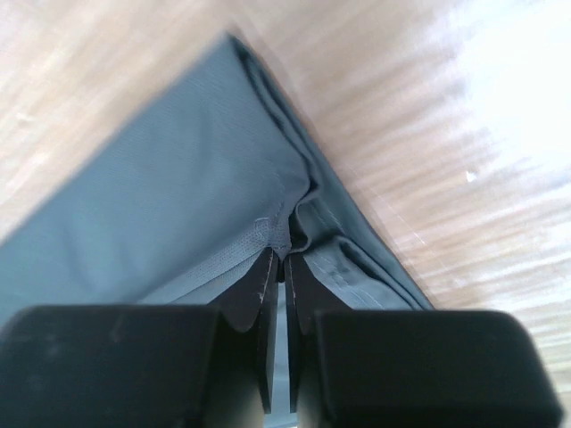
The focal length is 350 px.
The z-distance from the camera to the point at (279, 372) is 9.2 inches.
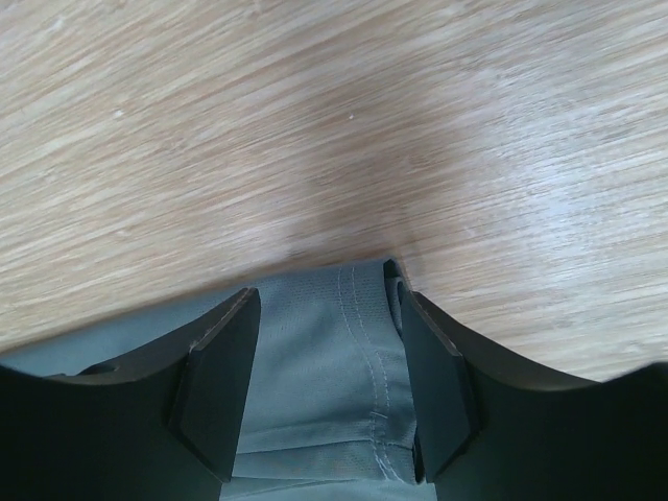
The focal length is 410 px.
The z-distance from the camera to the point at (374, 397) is 7.6 inches.
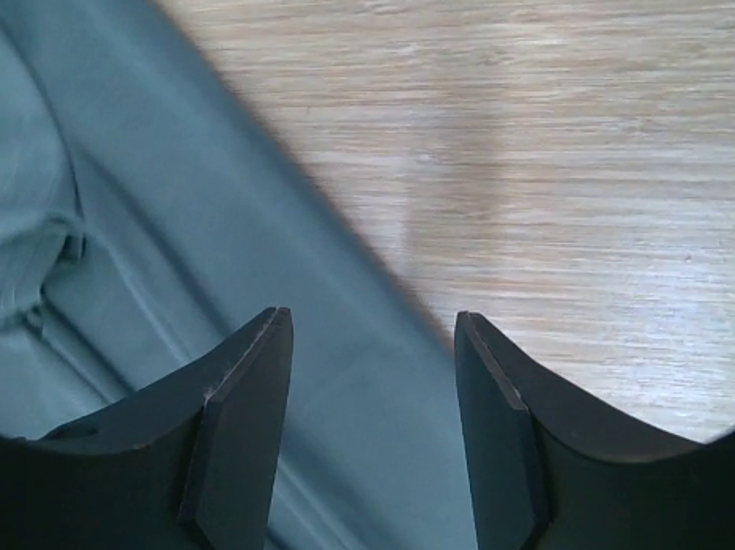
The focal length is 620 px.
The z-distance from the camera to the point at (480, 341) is 4.8 inches.
